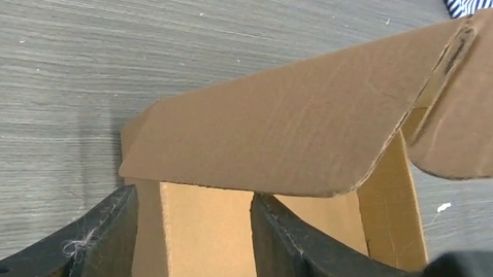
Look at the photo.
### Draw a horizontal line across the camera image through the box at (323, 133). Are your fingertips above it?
No.

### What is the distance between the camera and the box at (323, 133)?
The depth is 14 centimeters.

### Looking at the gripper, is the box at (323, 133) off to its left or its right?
Easy: right.

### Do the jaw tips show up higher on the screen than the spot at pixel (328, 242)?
Yes.

